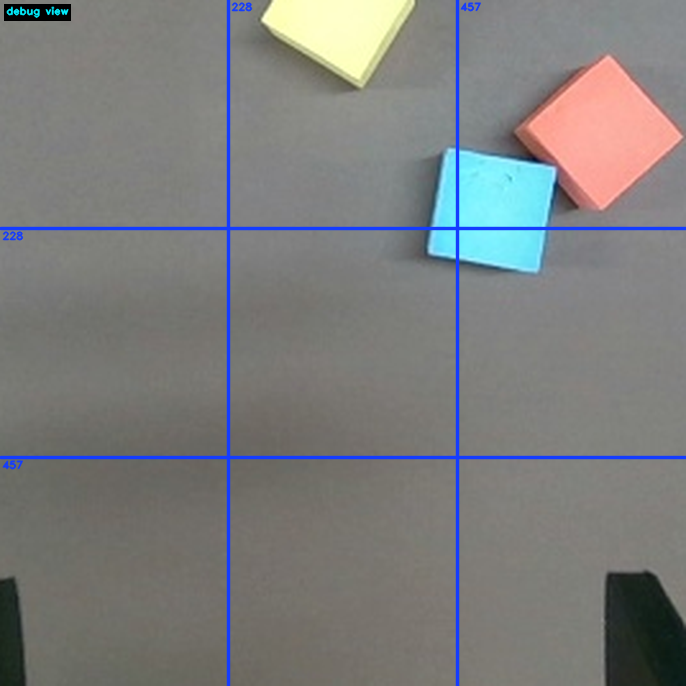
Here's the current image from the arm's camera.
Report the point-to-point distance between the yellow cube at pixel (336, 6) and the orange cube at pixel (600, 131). Straight line: 15.7 centimeters.
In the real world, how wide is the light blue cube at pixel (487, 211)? Around 6.4 centimeters across.
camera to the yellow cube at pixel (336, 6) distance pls That's 53.1 centimeters.
